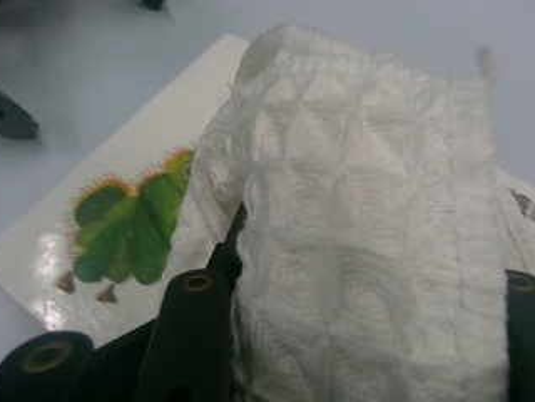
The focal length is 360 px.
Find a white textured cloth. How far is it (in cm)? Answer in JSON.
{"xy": [345, 143], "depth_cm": 7.4}
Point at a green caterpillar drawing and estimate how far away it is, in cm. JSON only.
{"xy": [124, 215], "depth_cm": 12.3}
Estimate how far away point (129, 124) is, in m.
0.142
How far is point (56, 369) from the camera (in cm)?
5.6
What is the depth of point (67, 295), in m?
0.112
